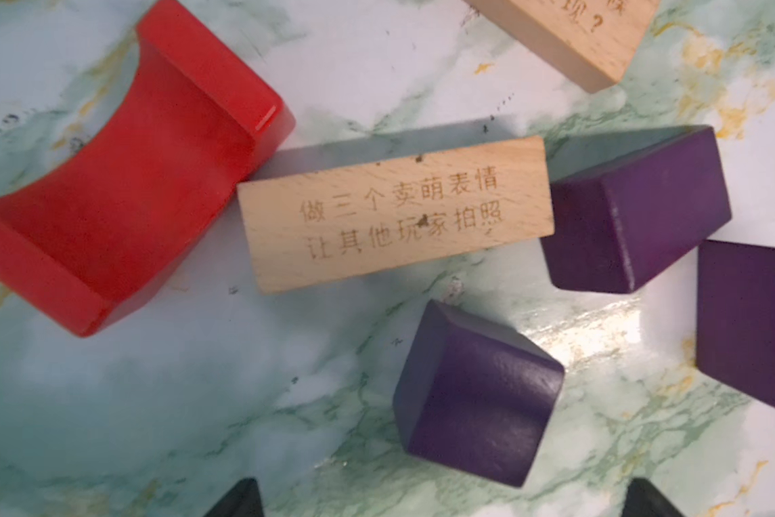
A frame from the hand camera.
1. Reading the image line by line, starting at the top like a page of text, which of the purple rectangular bar or the purple cube at pixel (471, 390) comes earlier?
the purple rectangular bar
2. Supposing the image were spun a quarter turn twice, would the purple rectangular bar lie to the right or left of the tan engraved wooden block at pixel (396, 211)?
left
3. If a cursor moved straight across the picture from right to left, would it pass the purple cube at pixel (471, 390) before the purple rectangular bar?
no
4. Suppose a toss meant for the purple cube at pixel (471, 390) hit the red wooden arch block at pixel (122, 173) instead. Did it go wide to the right or left of the target, as seen by the camera?
left
5. If the red wooden arch block at pixel (122, 173) shifted slightly left in the frame, would the horizontal distance between the red wooden arch block at pixel (122, 173) and the tan engraved wooden block at pixel (396, 211) shrink?
no
